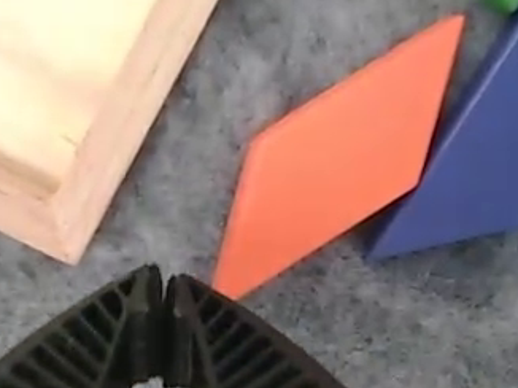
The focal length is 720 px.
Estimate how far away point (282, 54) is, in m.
0.148
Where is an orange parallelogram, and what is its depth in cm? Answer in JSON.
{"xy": [348, 153], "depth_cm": 14.4}
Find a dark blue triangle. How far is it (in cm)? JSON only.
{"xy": [510, 162], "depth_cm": 14.8}
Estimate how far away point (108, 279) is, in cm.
15.3
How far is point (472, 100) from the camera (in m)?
0.147
